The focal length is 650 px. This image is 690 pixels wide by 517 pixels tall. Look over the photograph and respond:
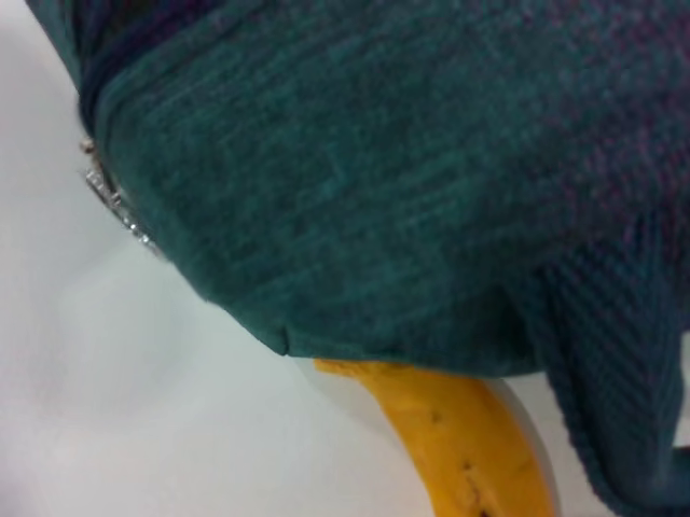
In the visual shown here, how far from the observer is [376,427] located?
24.9 cm

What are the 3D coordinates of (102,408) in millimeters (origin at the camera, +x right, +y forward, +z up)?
(-108, 285, -64)

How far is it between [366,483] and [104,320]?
133 mm

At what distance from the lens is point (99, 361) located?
0.29m

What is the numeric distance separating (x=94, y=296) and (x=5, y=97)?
3.79 inches

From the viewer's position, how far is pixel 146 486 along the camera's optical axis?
275 mm

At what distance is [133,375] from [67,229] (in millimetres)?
71

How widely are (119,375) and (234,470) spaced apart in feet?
0.22

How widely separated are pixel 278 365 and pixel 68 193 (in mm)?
123

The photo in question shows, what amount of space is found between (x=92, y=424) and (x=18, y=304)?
0.211ft

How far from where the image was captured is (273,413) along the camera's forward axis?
0.863 feet

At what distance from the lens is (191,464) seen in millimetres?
272

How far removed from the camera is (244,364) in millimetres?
267

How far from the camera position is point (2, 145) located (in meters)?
0.29

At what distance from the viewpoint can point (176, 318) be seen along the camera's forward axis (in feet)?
0.91

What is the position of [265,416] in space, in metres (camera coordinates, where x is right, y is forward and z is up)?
(-0.035, 0.264, -0.062)

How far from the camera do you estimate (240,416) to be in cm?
26.8

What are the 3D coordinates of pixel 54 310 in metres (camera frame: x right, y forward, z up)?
(-0.132, 0.292, -0.022)
